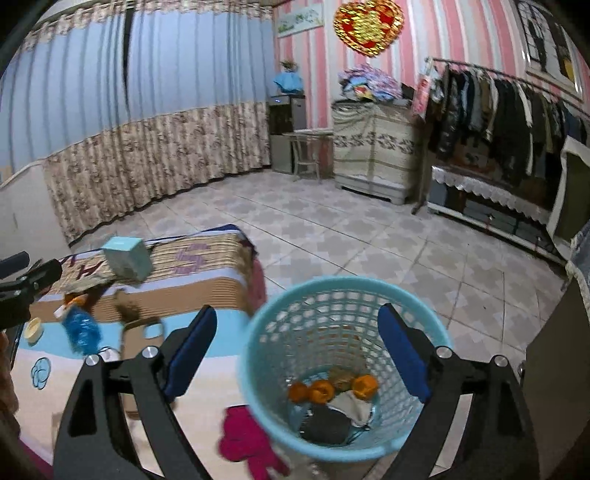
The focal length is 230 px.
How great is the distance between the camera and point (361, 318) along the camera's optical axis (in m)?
0.35

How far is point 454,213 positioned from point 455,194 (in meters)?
0.16

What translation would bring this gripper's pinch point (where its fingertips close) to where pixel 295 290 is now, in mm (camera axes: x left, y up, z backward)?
(2, -30, -177)

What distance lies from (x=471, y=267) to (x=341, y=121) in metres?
1.63

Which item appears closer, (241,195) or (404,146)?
(404,146)

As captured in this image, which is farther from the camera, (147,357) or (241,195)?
(241,195)

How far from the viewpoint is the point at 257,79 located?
2411 mm

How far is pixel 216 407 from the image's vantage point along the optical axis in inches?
7.04

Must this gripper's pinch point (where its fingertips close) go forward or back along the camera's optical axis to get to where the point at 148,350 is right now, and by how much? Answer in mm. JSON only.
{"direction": "back", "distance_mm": 62}

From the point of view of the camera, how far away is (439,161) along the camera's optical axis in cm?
160.9

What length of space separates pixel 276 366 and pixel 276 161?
2.91m

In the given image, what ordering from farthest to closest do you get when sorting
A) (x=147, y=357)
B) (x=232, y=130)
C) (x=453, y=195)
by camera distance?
(x=232, y=130) → (x=453, y=195) → (x=147, y=357)

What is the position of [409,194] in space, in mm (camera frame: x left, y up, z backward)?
(-1033, 438, -1864)

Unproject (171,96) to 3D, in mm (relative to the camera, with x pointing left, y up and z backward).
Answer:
(1354, 1575, -1820)

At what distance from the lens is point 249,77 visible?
232.0 centimetres

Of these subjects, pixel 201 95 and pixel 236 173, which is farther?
pixel 236 173

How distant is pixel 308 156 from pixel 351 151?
853 mm

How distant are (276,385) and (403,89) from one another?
2.23 m

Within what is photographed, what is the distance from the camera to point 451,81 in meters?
1.06

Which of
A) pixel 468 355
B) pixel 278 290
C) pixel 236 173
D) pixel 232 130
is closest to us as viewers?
pixel 468 355

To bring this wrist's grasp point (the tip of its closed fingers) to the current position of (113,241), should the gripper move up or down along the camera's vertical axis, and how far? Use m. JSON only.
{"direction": "up", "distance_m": 0.038}

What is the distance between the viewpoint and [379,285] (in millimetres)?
312

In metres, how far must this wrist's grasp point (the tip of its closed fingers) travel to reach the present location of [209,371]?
0.17

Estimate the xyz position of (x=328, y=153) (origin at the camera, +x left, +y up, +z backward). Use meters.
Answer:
(-0.379, 1.033, -2.510)

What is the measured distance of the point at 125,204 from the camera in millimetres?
1902

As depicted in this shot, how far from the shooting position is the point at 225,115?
2.38 m

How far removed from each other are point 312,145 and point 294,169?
1.268 ft
